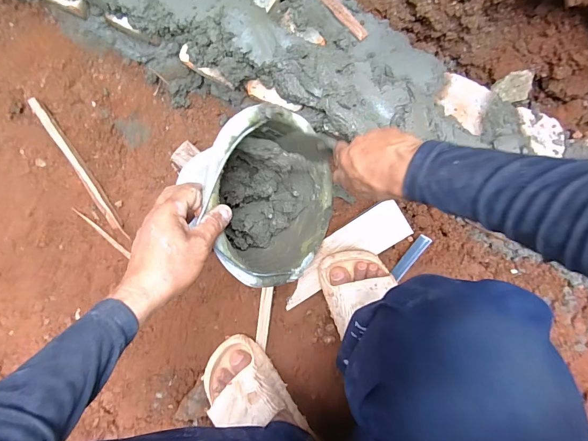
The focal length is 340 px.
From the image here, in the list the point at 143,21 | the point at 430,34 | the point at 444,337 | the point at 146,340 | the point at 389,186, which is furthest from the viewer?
the point at 146,340

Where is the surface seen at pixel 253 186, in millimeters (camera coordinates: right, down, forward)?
(-69, -59, 572)

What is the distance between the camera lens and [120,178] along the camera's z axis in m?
0.627

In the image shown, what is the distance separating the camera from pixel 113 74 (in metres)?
0.613

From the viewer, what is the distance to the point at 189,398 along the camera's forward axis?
0.625 meters

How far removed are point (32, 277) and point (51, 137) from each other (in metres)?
0.260

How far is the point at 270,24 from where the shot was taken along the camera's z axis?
1.741ft

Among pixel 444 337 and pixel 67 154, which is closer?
pixel 444 337

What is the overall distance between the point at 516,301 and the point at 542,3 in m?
0.535

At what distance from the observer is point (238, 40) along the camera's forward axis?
1.751ft

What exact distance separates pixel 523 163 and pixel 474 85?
390mm

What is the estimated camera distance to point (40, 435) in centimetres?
24.6

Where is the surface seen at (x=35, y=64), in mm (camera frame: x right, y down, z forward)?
(-484, -292, 605)

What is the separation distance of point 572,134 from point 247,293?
2.209ft

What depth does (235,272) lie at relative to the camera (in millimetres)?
429

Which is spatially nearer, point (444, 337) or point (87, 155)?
point (444, 337)

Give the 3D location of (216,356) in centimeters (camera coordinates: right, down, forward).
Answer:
(-13.7, 23.7, 61.6)

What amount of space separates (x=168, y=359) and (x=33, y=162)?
1.462ft

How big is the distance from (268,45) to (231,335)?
1.679ft

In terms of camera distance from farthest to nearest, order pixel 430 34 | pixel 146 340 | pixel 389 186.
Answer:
1. pixel 146 340
2. pixel 430 34
3. pixel 389 186

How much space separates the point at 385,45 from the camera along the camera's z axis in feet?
1.886

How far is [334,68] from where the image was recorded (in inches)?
21.69
